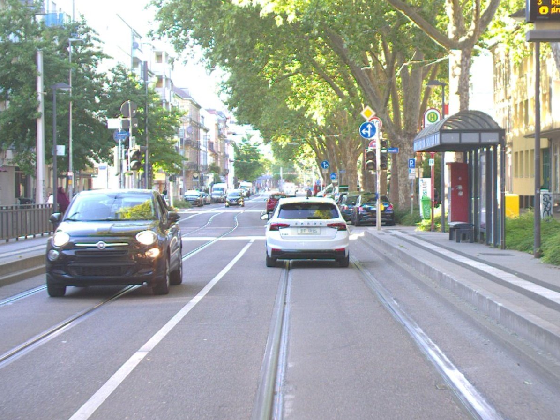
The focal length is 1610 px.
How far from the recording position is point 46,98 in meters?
73.5

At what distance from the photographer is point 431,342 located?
54.5 feet

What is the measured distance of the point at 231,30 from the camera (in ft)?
250

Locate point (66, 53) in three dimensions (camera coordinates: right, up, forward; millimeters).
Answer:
(-10108, 7383, 76387)

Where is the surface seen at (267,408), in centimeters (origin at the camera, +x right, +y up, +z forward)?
(-9, -140, 1144)

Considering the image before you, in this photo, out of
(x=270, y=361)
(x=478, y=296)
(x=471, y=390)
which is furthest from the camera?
(x=478, y=296)

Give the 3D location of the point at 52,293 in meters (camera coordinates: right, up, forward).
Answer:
(-3.45, -1.25, 24.46)

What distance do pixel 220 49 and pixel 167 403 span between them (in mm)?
63042

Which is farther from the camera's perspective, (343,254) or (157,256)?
(343,254)

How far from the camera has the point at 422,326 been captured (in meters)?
18.4

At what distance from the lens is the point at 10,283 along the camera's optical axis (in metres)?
25.6

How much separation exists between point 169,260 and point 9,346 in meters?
7.42

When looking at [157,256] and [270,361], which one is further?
[157,256]

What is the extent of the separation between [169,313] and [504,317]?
4522mm

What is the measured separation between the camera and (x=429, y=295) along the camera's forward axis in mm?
23204

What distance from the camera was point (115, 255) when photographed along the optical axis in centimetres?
2351

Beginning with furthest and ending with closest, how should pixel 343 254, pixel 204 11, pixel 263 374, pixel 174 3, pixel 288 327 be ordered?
pixel 174 3 > pixel 204 11 > pixel 343 254 > pixel 288 327 > pixel 263 374

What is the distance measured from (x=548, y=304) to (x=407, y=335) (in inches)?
59.8

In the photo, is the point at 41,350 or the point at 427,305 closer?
the point at 41,350

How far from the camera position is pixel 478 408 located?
37.9 ft

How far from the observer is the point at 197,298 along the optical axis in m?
22.8

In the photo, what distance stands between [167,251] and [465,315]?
613 cm

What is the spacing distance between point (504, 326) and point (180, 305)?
5.91 m
